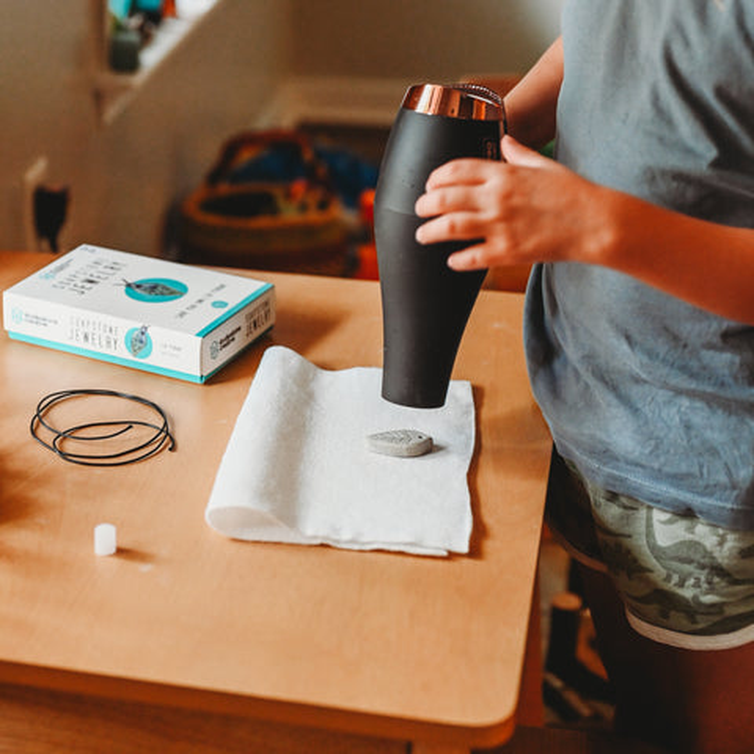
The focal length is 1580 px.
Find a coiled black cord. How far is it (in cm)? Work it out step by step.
Location: (115, 424)
Opposite edges: (30, 423), (175, 440)
Size in pixels = √((175 − 30)² + (440 − 423)²) = 146 px
Physical size ≈ 10.3 cm
Distance from the camera = focal length × physical size ÷ size in pixels = 1580 × 10.3 ÷ 146 = 111.5 cm
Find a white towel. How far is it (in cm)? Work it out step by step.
Location: (335, 465)
Opposite edges: (228, 446), (467, 484)
Size in pixels = √((467 − 228)² + (484 − 446)²) = 242 px
Physical size ≈ 16.6 cm
Distance from the camera = focal length × physical size ÷ size in pixels = 1580 × 16.6 ÷ 242 = 108.4 cm
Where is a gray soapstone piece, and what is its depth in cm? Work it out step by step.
Location: (401, 443)
Opposite edges: (366, 442), (431, 443)
Size in pixels = √((431 − 366)² + (443 − 442)²) = 65 px
Physical size ≈ 4.5 cm
Distance from the camera = focal length × physical size ÷ size in pixels = 1580 × 4.5 ÷ 65 = 109.4 cm
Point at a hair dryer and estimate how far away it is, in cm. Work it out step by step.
Location: (412, 263)
Opposite edges: (409, 404), (443, 87)
Size in pixels = √((443 − 409)² + (404 − 87)²) = 319 px
Physical size ≈ 21.1 cm
Distance from the camera = focal length × physical size ÷ size in pixels = 1580 × 21.1 ÷ 319 = 104.5 cm
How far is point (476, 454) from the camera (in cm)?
114.1
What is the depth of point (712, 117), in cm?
103.2
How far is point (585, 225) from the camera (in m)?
0.948
